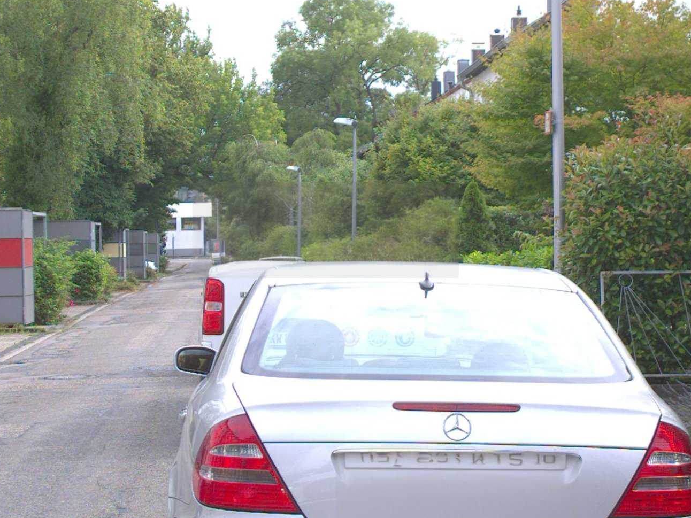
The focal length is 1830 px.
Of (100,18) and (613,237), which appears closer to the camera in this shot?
(613,237)

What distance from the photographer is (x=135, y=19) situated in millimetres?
48513

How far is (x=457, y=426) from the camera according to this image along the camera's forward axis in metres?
5.52

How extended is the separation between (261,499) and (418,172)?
30249 millimetres

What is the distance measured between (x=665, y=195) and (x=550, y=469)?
33.1ft

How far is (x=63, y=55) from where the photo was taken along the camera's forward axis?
49542 mm

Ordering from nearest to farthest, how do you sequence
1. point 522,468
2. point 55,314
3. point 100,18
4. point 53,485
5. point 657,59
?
point 522,468
point 53,485
point 657,59
point 55,314
point 100,18

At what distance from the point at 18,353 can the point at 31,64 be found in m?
20.6

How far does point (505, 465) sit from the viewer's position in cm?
547

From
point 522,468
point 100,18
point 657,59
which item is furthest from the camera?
point 100,18

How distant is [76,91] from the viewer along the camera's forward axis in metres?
50.3

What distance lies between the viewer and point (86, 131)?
48.9 metres

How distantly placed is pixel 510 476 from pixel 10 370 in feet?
63.9

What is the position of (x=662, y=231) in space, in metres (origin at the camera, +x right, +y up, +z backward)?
(2.60, 0.22, -15.08)

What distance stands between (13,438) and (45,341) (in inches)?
639

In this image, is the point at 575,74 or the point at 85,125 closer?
the point at 575,74

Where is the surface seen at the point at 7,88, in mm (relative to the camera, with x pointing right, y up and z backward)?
(-8722, 4378, -47101)

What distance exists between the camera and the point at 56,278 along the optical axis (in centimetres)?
3807

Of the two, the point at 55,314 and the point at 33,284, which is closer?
the point at 33,284

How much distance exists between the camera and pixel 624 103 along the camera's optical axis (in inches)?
771

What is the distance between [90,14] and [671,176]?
114ft

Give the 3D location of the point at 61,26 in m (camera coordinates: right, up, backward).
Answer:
(-7.43, 6.05, -47.81)

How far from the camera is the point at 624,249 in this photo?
15083 mm
